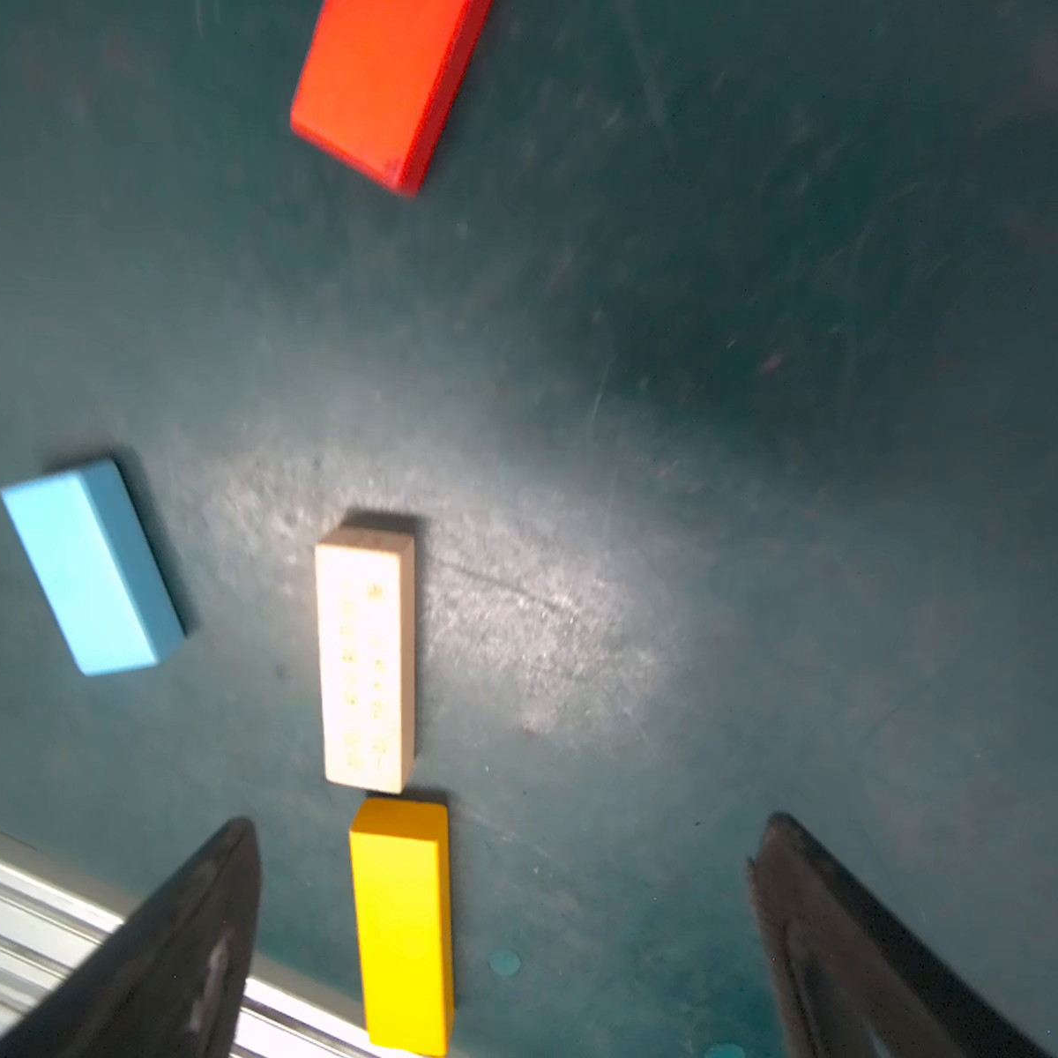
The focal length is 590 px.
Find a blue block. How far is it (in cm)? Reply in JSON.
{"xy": [71, 512], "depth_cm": 17.1}
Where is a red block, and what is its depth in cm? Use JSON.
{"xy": [389, 49], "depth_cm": 12.6}
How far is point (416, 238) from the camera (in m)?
0.150
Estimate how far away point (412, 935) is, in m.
0.199
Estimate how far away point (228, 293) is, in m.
0.160
